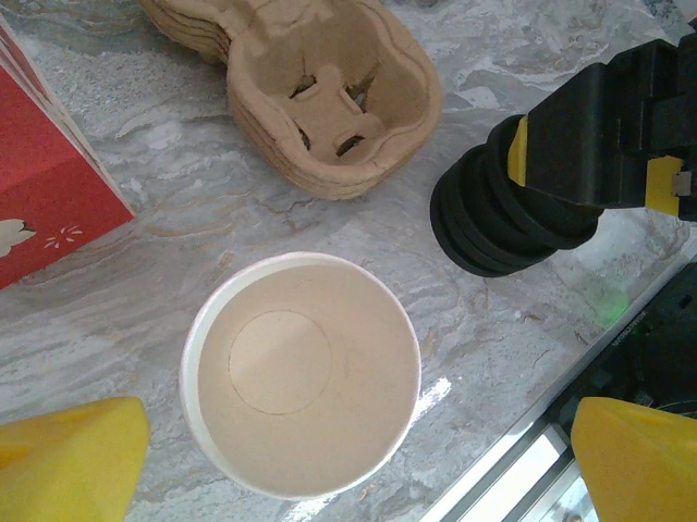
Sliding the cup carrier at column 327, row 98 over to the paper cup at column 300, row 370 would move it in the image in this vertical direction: down.
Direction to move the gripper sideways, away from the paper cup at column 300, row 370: right.
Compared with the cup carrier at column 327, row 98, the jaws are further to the right in the image.
